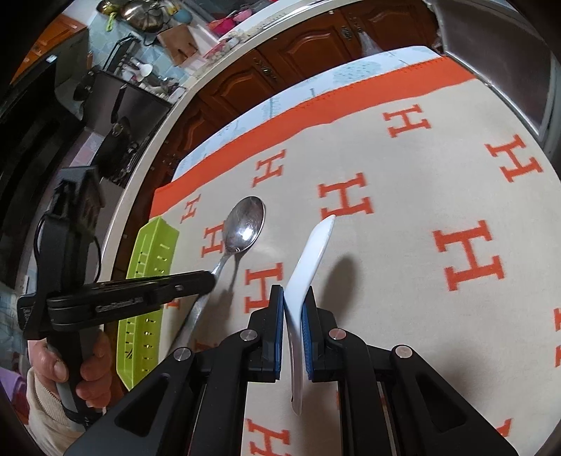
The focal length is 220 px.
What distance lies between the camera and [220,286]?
8.92 inches

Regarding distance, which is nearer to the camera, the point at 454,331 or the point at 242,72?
the point at 454,331

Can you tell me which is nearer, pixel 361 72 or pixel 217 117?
pixel 361 72

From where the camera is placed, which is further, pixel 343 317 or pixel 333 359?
pixel 343 317

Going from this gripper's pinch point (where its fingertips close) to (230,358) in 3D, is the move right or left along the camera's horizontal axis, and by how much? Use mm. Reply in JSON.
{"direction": "left", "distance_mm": 22}

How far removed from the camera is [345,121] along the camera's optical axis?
8.65 inches

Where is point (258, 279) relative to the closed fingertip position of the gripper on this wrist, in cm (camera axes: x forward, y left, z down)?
(7.2, 3.2, 0.0)

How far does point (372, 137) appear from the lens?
0.190m

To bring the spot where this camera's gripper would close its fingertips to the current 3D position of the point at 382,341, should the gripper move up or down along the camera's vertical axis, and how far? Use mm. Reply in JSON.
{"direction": "down", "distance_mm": 31}

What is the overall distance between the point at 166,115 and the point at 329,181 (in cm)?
89.1

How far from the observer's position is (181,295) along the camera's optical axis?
6.51 inches

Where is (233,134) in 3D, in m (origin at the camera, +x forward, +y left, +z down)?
(0.387, 0.116, -0.216)

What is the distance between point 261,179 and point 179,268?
0.592 ft

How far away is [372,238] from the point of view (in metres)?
0.156

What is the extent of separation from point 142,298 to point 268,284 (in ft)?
0.361

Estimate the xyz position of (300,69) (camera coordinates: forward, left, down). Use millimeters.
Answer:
(676, -41, -706)

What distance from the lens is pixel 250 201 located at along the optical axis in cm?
24.6

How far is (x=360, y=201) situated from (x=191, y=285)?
165mm

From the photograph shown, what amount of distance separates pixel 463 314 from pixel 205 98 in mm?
1104

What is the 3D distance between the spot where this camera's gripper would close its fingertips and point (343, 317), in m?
0.044

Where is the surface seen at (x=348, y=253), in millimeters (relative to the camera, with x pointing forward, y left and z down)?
(163, -45, 9)

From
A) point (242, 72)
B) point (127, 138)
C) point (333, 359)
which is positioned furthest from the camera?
point (242, 72)

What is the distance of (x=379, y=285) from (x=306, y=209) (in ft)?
0.322

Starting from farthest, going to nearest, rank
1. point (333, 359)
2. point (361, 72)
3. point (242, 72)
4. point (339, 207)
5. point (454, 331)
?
point (242, 72), point (361, 72), point (339, 207), point (454, 331), point (333, 359)

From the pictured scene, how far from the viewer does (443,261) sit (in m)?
0.120

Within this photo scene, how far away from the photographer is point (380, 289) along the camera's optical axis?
0.139 m

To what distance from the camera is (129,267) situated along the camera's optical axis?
332 millimetres
